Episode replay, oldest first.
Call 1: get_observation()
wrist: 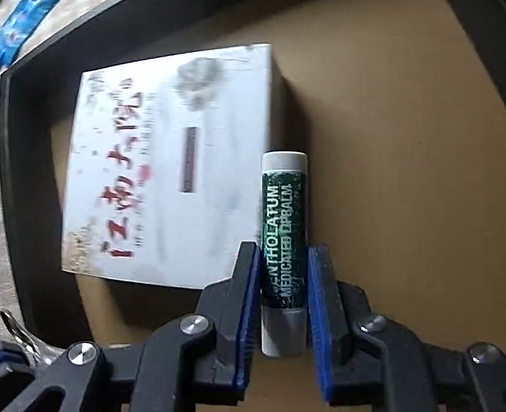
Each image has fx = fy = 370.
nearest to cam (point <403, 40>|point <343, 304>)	Point <343, 304>
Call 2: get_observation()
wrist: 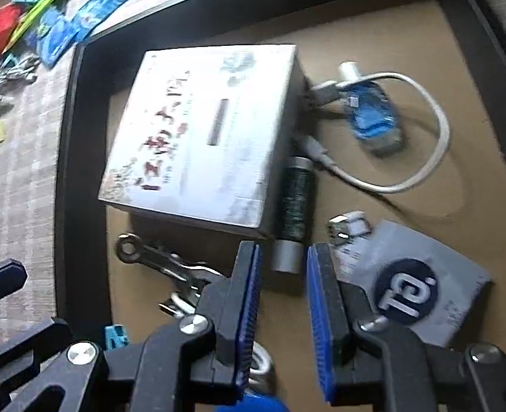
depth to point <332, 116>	8 in
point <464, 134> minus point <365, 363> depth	4 in
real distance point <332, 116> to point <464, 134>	3 in
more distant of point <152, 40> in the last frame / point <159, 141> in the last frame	Point <152, 40> in the last frame
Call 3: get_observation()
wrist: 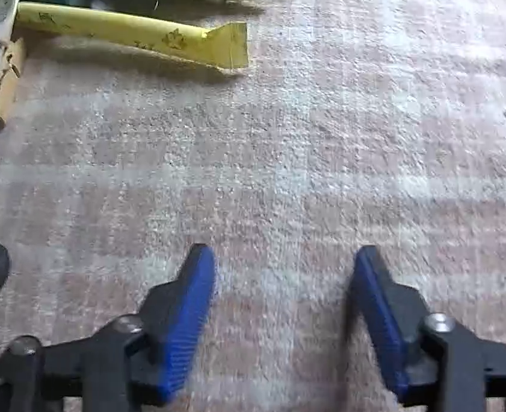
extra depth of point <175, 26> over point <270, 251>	1 in
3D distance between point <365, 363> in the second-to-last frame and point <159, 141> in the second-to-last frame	7 in
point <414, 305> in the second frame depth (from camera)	7 in
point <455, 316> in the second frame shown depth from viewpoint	6 in
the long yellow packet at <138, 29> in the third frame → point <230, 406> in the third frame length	6 in
